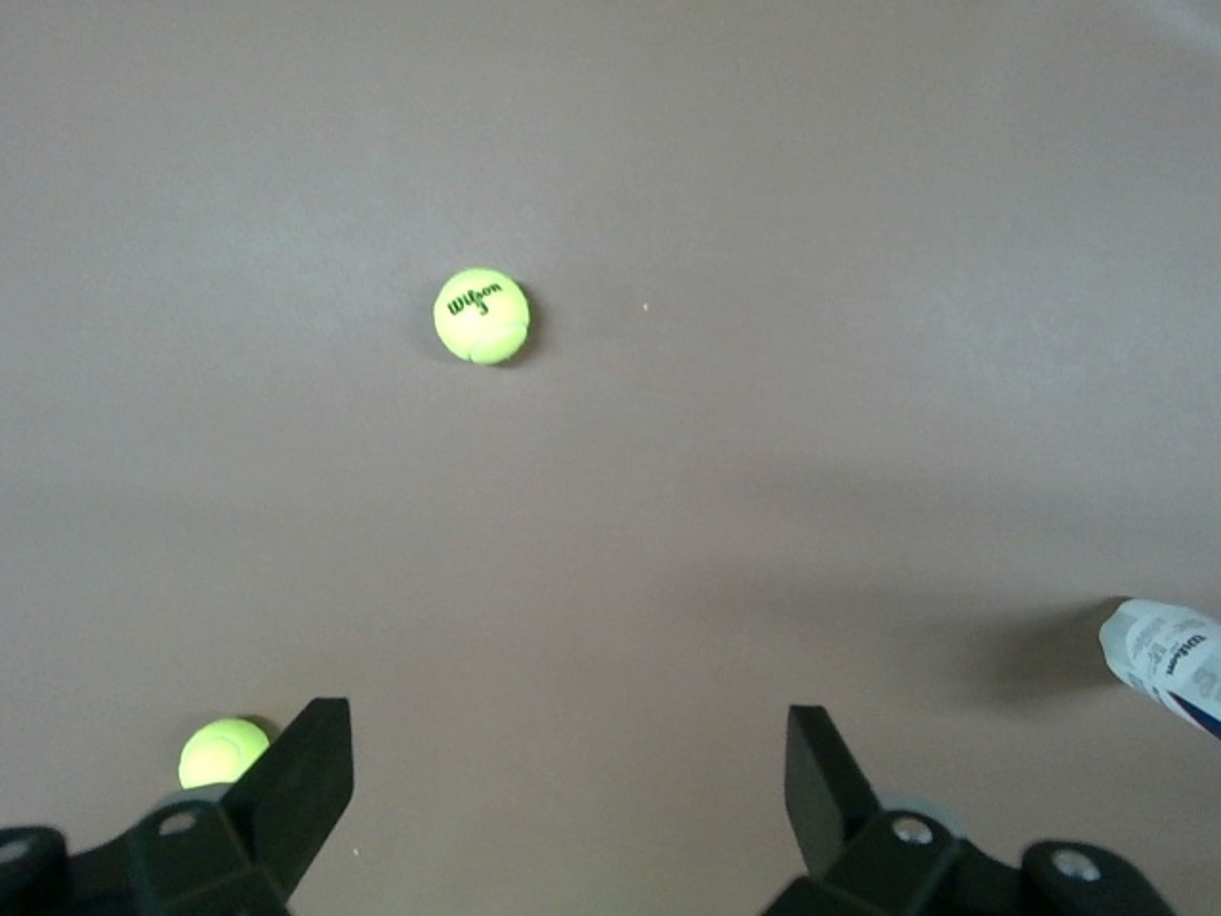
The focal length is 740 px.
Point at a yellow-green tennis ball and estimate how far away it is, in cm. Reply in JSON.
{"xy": [481, 315], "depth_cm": 51.7}
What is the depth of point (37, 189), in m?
0.571
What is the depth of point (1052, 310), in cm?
57.1
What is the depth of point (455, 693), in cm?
62.1
